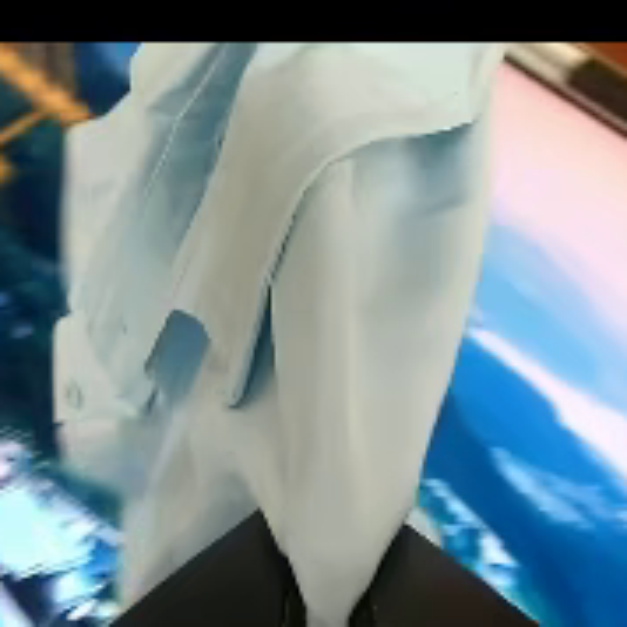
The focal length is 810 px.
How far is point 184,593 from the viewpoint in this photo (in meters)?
0.110

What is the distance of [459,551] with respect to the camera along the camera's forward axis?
587 mm

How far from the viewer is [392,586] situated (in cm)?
11.9

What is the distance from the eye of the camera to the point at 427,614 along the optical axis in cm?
10.7
